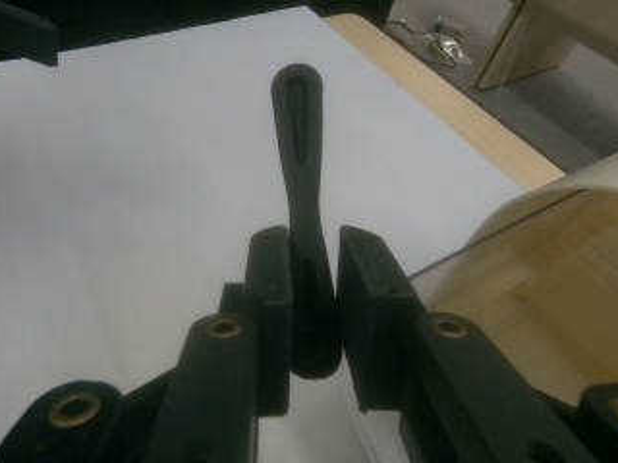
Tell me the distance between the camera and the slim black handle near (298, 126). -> 89 mm
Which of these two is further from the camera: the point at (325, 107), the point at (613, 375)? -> the point at (325, 107)
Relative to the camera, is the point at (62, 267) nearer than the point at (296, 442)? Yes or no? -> no
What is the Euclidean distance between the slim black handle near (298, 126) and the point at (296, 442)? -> 221 mm
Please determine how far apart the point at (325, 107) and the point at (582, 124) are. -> 1744 mm
